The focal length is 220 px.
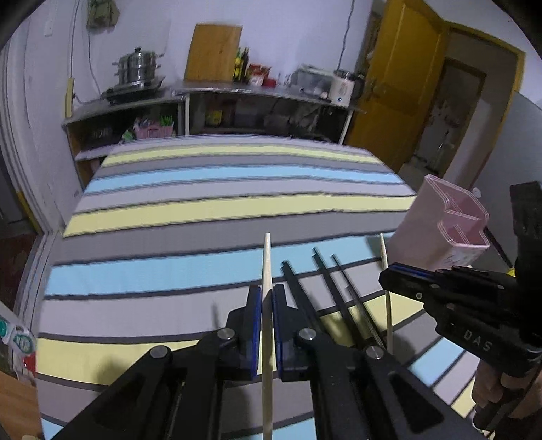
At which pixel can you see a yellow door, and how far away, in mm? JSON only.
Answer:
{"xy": [394, 76], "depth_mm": 1168}

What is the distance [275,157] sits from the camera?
18.58 inches

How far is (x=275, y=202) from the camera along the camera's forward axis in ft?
1.141

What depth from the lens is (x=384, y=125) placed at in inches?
58.46

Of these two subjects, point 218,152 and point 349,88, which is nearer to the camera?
point 218,152

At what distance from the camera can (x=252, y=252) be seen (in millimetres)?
269

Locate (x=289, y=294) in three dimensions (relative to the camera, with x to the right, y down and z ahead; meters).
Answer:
(0.021, 0.083, 0.233)

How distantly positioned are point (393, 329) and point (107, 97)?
4.583ft

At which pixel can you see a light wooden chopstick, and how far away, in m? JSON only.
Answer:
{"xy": [267, 256], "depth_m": 0.145}

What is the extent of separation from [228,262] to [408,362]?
0.255 meters

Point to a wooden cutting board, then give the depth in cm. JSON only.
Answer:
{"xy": [212, 51], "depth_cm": 107.9}

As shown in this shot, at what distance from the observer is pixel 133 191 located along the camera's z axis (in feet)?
1.029

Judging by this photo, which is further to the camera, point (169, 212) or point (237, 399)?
point (169, 212)

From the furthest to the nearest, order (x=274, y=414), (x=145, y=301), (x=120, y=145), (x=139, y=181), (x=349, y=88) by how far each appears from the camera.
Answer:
1. (x=349, y=88)
2. (x=120, y=145)
3. (x=139, y=181)
4. (x=145, y=301)
5. (x=274, y=414)

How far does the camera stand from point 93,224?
246 millimetres

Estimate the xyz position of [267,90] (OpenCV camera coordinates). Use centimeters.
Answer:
(-1.7, -77.5, 113.6)

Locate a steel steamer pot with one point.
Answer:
(140, 67)

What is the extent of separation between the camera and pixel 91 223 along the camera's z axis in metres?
0.247

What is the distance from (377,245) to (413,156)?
353.9cm

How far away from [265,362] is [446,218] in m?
0.274

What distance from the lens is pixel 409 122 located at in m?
1.517
